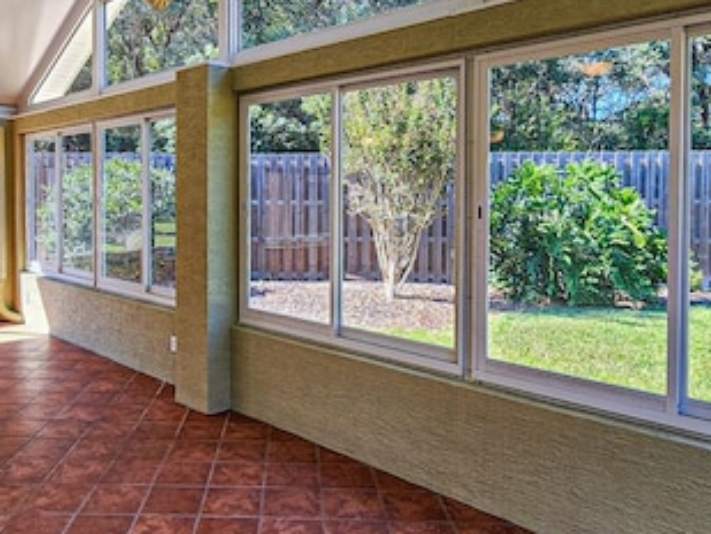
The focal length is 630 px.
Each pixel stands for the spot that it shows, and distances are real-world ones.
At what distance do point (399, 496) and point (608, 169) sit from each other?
6.02 ft

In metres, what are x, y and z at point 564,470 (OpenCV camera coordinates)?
(0.84, 0.84, 3.00)

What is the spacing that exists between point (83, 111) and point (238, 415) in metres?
3.17

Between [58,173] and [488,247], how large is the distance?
465 centimetres

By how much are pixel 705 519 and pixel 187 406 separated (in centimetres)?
298

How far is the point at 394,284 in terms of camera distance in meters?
3.62

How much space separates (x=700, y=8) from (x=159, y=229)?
3757mm

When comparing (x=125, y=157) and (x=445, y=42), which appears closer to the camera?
(x=445, y=42)

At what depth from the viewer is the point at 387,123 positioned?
11.7ft

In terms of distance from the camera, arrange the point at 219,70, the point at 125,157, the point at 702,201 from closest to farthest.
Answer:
the point at 702,201
the point at 219,70
the point at 125,157

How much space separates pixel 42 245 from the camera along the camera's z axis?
636 cm

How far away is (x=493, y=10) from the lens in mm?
2988

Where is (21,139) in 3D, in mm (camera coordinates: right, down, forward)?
(-3757, -1431, 6454)

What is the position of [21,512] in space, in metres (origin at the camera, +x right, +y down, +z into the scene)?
(-1.59, 1.15, 2.88)

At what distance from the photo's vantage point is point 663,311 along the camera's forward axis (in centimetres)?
282

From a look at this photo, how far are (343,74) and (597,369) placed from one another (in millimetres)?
1989

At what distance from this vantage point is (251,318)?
14.1ft

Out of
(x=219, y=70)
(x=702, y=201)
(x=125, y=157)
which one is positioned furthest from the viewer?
(x=125, y=157)

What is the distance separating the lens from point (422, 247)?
347 cm

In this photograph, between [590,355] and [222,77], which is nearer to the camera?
[590,355]

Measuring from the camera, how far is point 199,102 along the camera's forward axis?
4.03 metres

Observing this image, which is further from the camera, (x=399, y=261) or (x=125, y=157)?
(x=125, y=157)

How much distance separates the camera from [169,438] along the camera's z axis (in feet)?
12.7
